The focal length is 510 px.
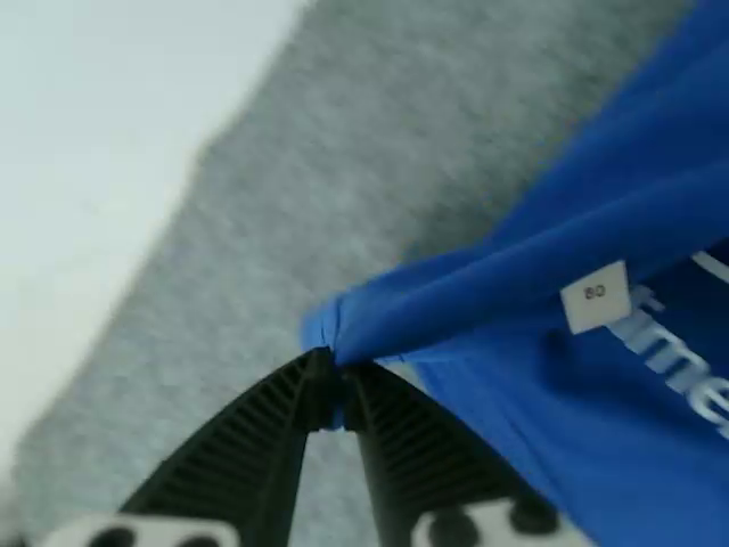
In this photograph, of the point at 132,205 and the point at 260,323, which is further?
the point at 132,205

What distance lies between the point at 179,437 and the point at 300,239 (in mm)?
163

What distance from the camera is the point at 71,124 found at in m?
0.307

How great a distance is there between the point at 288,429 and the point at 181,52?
0.906ft

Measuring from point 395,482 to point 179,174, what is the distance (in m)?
0.327

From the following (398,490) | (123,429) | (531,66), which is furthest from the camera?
(123,429)

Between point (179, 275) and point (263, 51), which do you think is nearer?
point (263, 51)

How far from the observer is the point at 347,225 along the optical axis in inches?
10.72

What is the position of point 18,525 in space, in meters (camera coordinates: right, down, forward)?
(-0.334, 0.244, 0.496)

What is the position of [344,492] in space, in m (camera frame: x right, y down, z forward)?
(-0.009, 0.107, 0.252)

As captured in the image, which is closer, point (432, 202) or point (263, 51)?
point (432, 202)

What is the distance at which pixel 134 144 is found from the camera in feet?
1.099

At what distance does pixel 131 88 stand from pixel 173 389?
195 mm

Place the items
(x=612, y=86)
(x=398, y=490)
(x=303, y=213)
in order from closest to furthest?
(x=398, y=490) < (x=612, y=86) < (x=303, y=213)

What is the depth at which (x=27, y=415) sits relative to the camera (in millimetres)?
469

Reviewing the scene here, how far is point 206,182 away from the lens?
0.360 metres

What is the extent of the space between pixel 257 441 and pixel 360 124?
0.697ft

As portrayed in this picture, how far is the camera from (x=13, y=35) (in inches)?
10.27

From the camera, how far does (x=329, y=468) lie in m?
0.259

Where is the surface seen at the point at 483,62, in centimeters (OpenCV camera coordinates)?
(5.5, -9.6, 23.4)

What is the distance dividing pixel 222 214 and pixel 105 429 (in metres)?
0.203

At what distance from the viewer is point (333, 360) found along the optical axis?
0.429 feet

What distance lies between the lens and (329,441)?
0.261 metres
